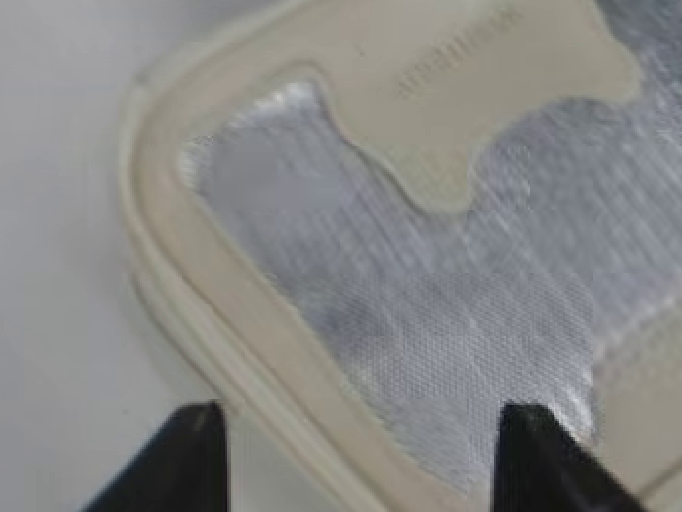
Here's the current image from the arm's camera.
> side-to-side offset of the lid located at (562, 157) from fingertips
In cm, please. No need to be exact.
To line the gripper up with the lid located at (562, 157), it needs to move 5 cm right.
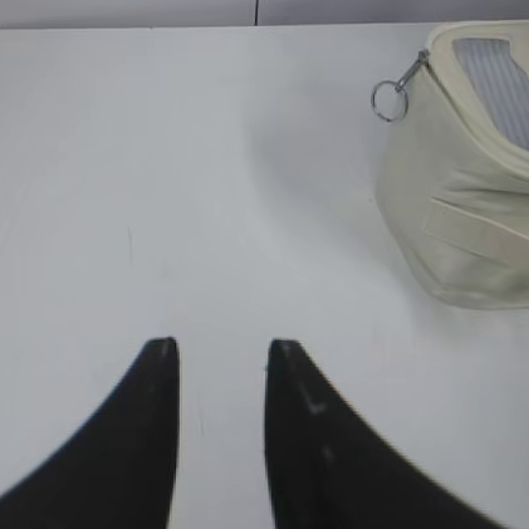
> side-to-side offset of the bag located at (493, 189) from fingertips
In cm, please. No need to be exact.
To line the gripper up with the bag located at (493, 189), it needs to move 16 cm right.
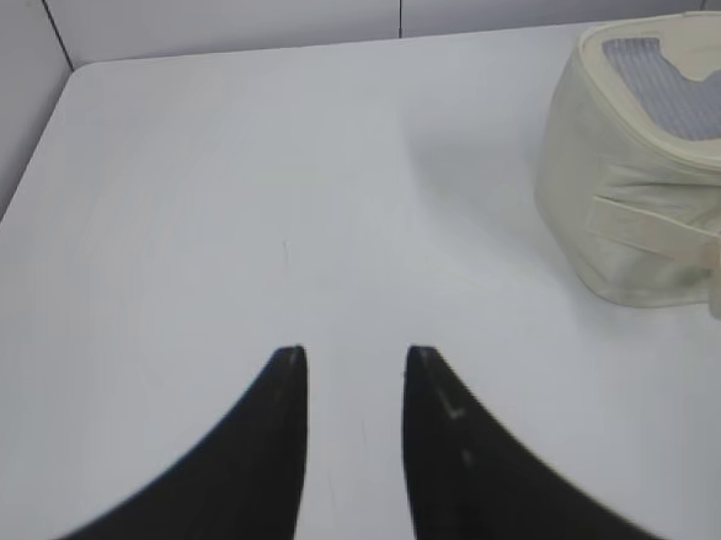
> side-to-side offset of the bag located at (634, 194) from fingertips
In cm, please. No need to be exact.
To line the gripper up with the bag located at (634, 194), it needs to move 17 cm right.
